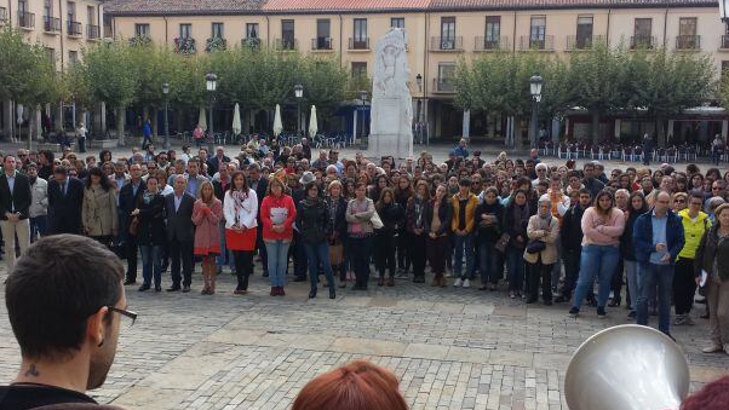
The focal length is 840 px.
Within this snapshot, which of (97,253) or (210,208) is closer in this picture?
(97,253)

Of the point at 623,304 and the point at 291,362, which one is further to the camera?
the point at 623,304

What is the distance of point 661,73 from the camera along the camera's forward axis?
159 ft

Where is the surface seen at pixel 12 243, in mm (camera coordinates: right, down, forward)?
(-5374, 591, 12599)

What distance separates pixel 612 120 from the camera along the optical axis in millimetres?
54645

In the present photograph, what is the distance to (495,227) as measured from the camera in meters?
12.5

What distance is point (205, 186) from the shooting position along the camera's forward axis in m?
12.0

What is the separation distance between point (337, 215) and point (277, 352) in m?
3.76

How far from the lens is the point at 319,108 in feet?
182

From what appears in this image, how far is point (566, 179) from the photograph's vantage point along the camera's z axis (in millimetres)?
15251

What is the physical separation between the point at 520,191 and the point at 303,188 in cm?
341

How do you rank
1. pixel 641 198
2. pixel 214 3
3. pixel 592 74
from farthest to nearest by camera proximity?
pixel 214 3
pixel 592 74
pixel 641 198

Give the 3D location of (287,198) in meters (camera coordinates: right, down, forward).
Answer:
(-1.12, -0.09, 12.14)

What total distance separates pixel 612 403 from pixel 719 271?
25.4ft

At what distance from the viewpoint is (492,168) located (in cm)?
1648

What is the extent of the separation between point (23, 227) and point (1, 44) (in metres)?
27.9

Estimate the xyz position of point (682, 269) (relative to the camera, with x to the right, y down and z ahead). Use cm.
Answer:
(410, 83, 1102)

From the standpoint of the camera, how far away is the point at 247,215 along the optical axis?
476 inches

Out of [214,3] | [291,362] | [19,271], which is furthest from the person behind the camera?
[214,3]

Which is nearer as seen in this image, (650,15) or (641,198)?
(641,198)

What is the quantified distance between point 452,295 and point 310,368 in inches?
169

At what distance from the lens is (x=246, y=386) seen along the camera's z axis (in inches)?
308

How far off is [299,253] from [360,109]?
4588 centimetres
